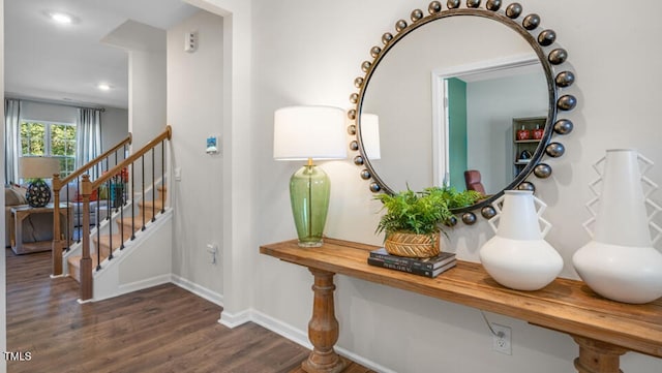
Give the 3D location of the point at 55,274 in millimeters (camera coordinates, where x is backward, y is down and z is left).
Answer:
(-3602, 886, 2778)

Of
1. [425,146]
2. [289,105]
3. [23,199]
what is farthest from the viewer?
[23,199]

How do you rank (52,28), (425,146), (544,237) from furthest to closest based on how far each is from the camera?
(52,28) → (425,146) → (544,237)

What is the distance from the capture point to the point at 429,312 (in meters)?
1.66

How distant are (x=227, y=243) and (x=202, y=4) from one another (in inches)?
62.4

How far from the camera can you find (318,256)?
1.65 meters

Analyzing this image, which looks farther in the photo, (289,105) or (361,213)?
(289,105)

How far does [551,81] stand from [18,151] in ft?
30.1

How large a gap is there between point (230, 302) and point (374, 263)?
1.46m

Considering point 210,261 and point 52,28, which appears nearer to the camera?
point 210,261

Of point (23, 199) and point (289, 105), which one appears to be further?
point (23, 199)

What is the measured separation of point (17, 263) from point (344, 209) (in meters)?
4.29

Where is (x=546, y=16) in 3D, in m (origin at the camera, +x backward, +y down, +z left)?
(-1.33, -0.63, -0.80)

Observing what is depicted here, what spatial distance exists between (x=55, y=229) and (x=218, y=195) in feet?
6.33

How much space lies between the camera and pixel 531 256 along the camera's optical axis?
1107 mm

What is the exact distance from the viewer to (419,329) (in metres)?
1.70

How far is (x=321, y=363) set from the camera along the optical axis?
184cm

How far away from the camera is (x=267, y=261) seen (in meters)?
2.46

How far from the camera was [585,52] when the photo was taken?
1.25 meters

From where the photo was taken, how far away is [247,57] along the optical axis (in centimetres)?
251

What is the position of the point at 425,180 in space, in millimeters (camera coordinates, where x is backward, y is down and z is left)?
(-1655, -29, -438)

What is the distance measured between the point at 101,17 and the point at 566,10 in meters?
3.77

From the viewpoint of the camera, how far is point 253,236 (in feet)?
8.32
